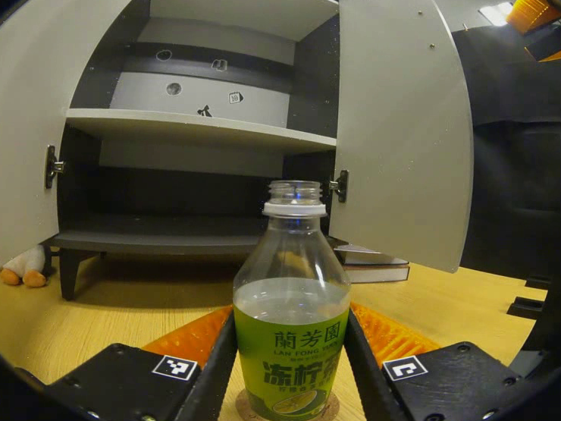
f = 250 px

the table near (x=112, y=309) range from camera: 0.29 meters
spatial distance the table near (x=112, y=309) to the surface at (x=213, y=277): 0.24 meters
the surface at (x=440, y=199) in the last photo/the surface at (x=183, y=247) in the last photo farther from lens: the surface at (x=183, y=247) in the last photo
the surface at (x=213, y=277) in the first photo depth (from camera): 0.49 meters
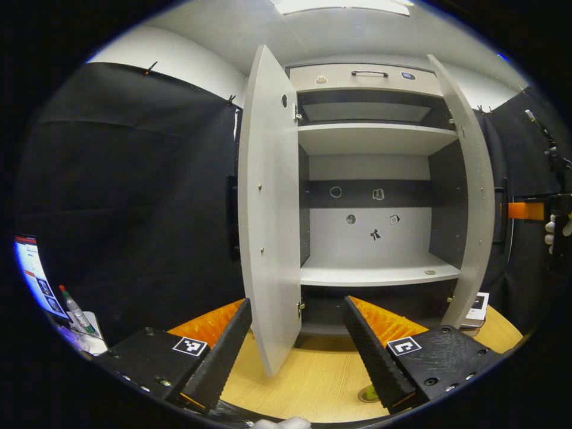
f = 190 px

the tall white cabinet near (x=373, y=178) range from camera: 0.63 meters
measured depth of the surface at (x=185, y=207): 0.81 meters
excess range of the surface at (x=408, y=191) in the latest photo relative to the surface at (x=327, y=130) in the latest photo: 0.15 meters
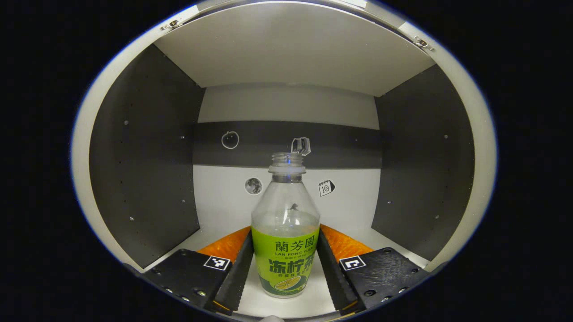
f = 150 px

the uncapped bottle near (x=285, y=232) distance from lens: 0.09 meters
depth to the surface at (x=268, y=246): 0.10 meters
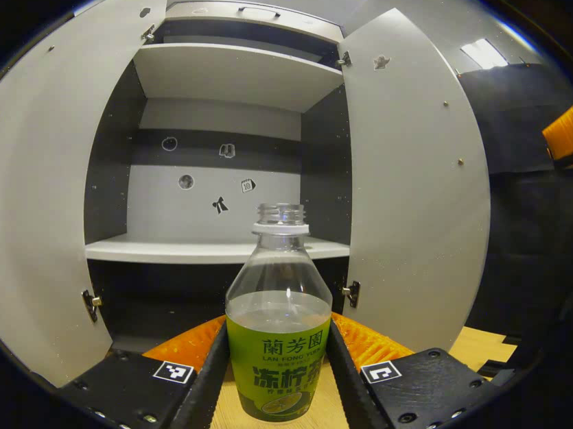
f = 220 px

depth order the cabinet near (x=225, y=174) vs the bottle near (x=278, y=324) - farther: the cabinet
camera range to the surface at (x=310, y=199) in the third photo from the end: 0.70 meters
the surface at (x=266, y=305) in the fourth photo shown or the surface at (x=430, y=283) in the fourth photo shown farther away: the surface at (x=430, y=283) in the fourth photo shown
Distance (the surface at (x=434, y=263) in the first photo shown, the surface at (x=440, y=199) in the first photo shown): 0.08 meters
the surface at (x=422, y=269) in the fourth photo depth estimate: 0.24 meters
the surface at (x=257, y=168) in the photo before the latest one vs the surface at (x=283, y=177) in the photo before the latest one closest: the surface at (x=283, y=177) in the photo before the latest one
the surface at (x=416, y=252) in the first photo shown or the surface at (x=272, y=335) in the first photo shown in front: the surface at (x=272, y=335) in the first photo shown
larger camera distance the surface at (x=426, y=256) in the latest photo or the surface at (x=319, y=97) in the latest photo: the surface at (x=319, y=97) in the latest photo
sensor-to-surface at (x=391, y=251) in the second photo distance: 0.63 meters
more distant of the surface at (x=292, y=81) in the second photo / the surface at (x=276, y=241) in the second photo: the surface at (x=292, y=81) in the second photo
